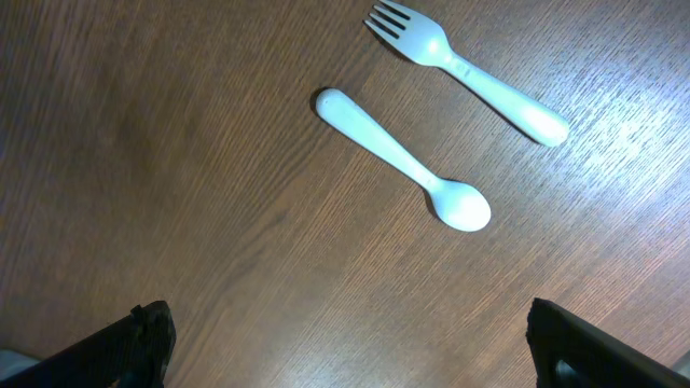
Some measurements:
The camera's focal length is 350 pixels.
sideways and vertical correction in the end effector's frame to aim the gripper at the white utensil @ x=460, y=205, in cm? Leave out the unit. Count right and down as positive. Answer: [+9, +4]
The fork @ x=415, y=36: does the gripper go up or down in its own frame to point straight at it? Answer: up
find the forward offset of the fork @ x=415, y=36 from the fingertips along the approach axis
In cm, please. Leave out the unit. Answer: 17
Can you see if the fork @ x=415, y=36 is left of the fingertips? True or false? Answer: False
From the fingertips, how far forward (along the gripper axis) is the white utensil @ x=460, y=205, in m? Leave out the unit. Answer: 0.16
